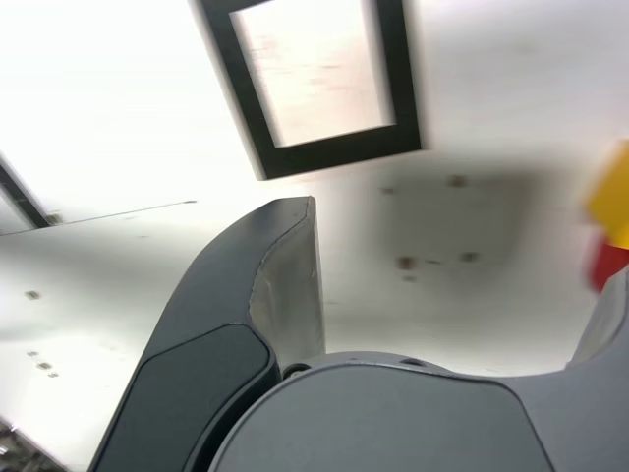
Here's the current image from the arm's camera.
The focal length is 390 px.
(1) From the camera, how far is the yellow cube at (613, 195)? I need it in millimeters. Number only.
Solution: 189
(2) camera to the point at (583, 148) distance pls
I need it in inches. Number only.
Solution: 7.7
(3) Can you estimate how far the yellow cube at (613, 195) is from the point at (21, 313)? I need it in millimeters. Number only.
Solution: 461
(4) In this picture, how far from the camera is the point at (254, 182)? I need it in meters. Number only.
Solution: 0.235
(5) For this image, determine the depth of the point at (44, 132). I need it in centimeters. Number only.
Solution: 23.5
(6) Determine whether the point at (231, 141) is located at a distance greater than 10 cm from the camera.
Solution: Yes
